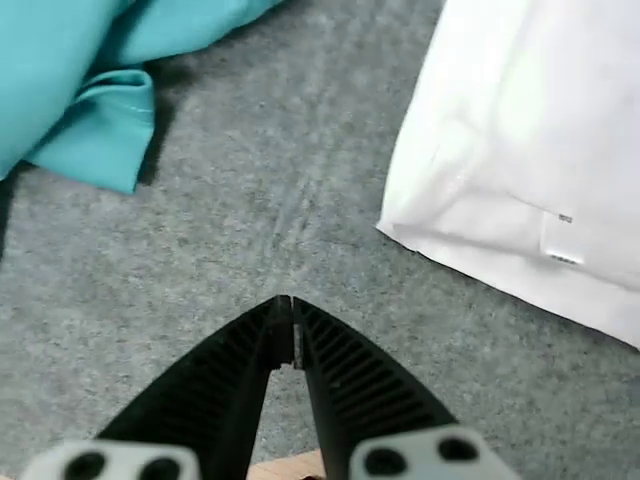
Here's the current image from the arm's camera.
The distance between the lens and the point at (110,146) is 166 millimetres.
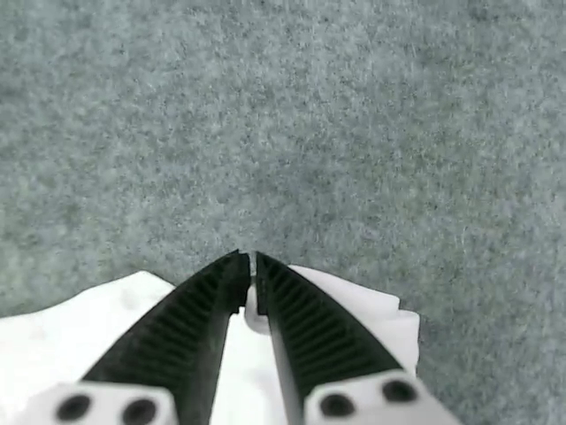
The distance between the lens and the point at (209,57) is 149 millimetres.
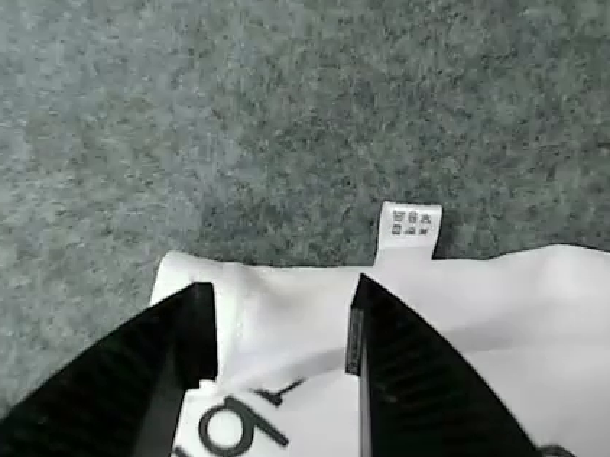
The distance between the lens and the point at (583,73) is 156 millimetres.
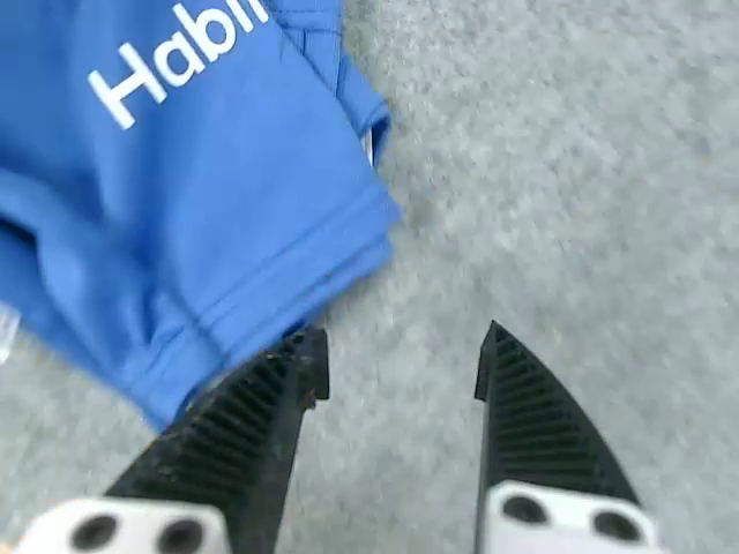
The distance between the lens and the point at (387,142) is 211 millimetres.
